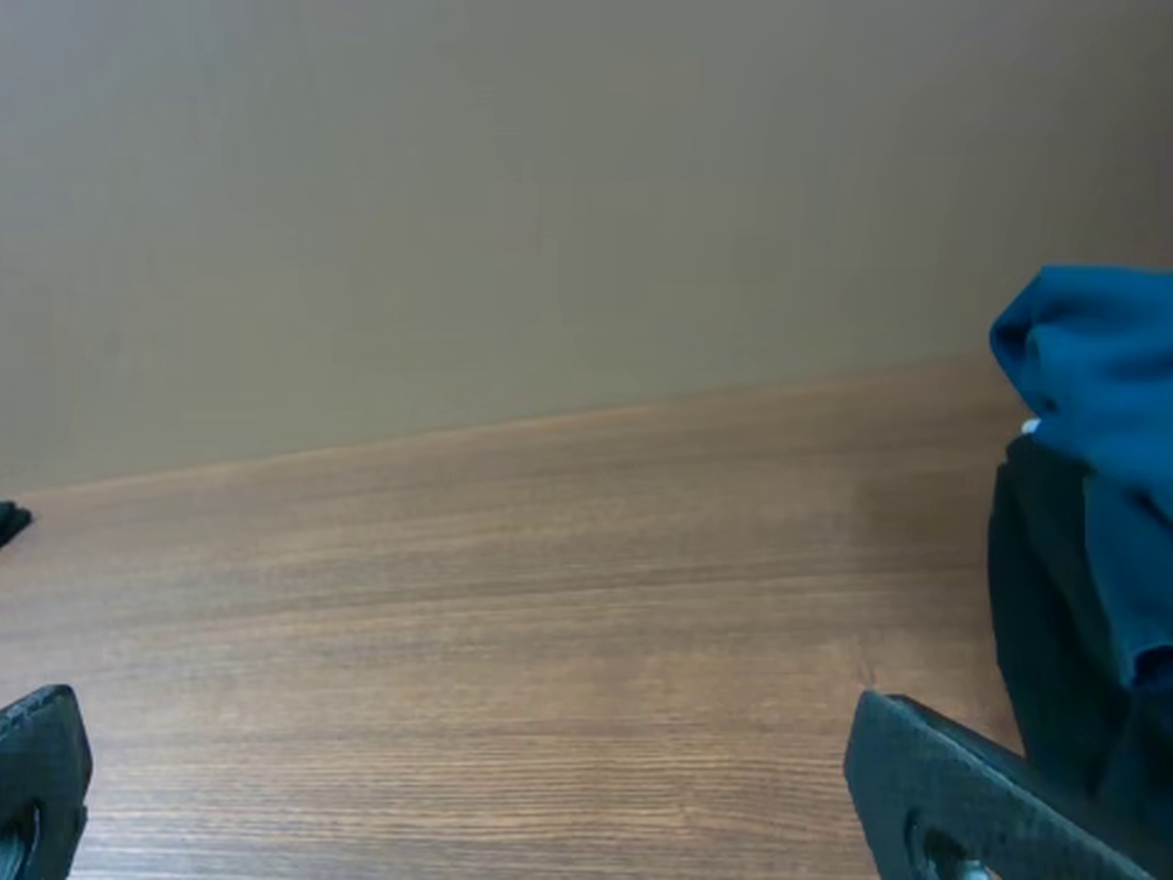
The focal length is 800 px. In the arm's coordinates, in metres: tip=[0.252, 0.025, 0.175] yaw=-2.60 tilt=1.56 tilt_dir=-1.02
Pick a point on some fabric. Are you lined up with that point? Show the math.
Fabric: at (1132, 350)
Going straight down, the gripper lands: below the image
Gap right in the image ≈ 0.223 m
Gap up in the image ≈ 0.203 m
Image right, in the arm's axes = (cos(yaw), sin(yaw)) = (cos(-2.60), sin(-2.60)) = (-0.857, -0.516)
Image up, in the arm's axes = (-sin(yaw), cos(yaw)) = (0.516, -0.857)
Move = gap right × image right + gap up × image up = 0.223 × (-0.857, -0.516) + 0.203 × (0.516, -0.857) = (-0.086, -0.289) m
Goal = tip + move = (0.252, 0.025) + (-0.086, -0.289) = (0.166, -0.264) m
Distance to move = √((-0.086)² + (-0.289)²) = 0.302 m
Lined up (within 0.02 m)? 0.302 ≥ 0.02, so no
